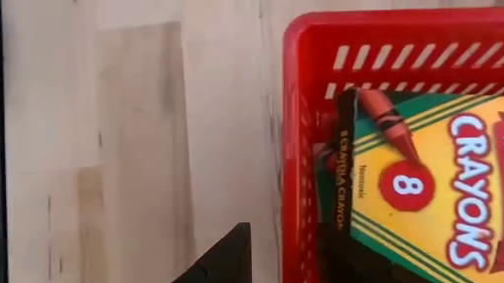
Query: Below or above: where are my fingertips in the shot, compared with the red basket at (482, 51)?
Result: below
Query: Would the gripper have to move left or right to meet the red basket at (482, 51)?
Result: right
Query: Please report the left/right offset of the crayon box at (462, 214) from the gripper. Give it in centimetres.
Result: 5.5 cm to the right
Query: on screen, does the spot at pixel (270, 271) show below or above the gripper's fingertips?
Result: below
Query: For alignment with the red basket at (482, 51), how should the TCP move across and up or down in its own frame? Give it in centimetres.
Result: 6.2 cm to the right, then 5.9 cm up
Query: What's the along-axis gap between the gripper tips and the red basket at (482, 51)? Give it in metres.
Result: 0.016 m
